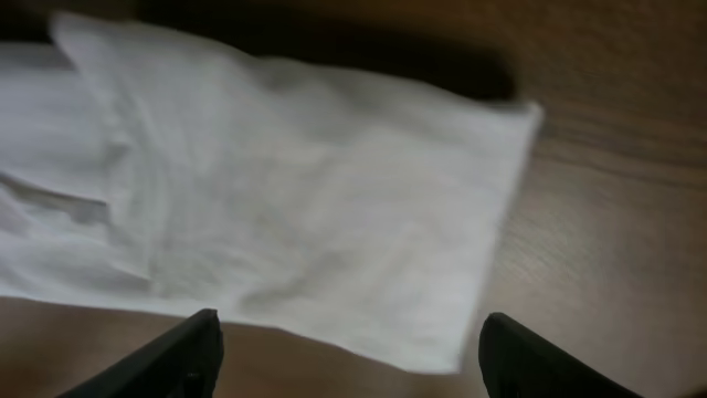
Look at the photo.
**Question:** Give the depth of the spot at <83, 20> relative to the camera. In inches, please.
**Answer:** 5.8

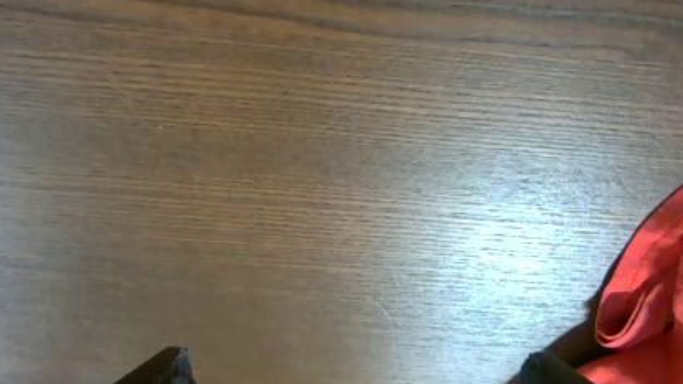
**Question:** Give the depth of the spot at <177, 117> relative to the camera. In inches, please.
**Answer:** 8.0

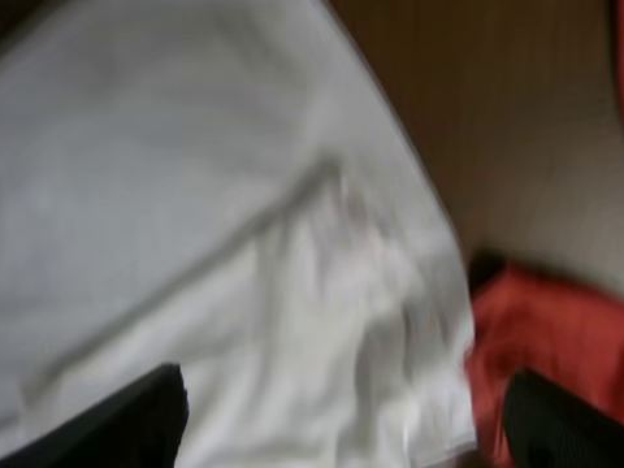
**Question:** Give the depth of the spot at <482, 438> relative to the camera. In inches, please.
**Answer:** 8.4

